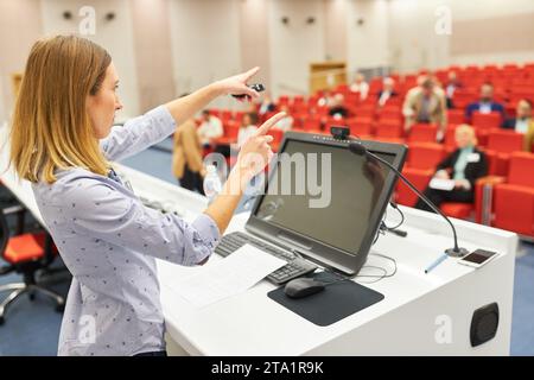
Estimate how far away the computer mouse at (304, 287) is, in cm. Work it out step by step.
Opposite edges: (284, 292), (324, 282)
Actual size ≈ 12.4 cm
Size in pixels = √((324 − 284)² + (292 − 282)²) = 41 px
Focal length ≈ 490 px
Depth = focal length × actual size ÷ size in pixels = 490 × 12.4 ÷ 41 = 148.2 cm
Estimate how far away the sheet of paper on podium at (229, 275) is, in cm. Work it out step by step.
Opposite edges: (183, 299), (270, 254)
Actual size ≈ 32.8 cm
Size in pixels = √((270 − 183)² + (299 − 254)²) = 98 px
Depth = focal length × actual size ÷ size in pixels = 490 × 32.8 ÷ 98 = 164.0 cm
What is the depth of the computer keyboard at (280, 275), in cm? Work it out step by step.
Opposite edges: (222, 237), (301, 276)
Actual size ≈ 31.3 cm
Size in pixels = √((301 − 222)² + (276 − 237)²) = 88 px
Depth = focal length × actual size ÷ size in pixels = 490 × 31.3 ÷ 88 = 174.3 cm
